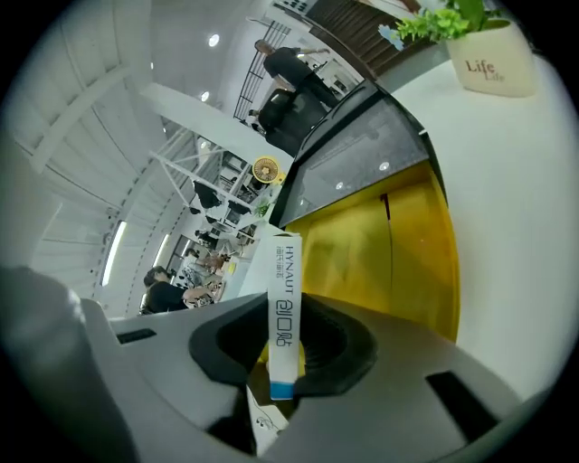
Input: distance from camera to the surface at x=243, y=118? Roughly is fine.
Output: 239 in.
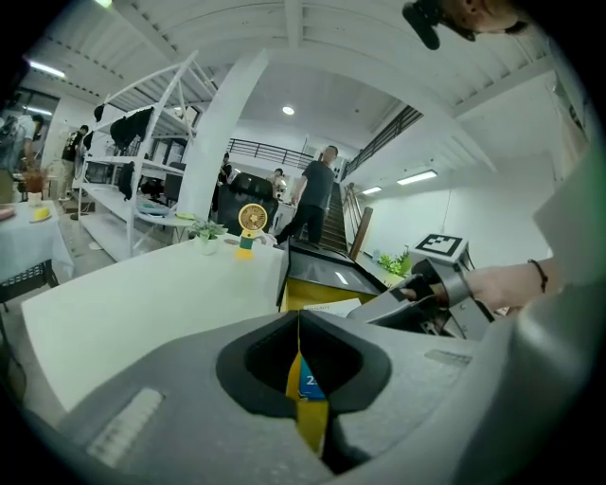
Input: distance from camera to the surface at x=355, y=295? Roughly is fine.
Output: 10 in.
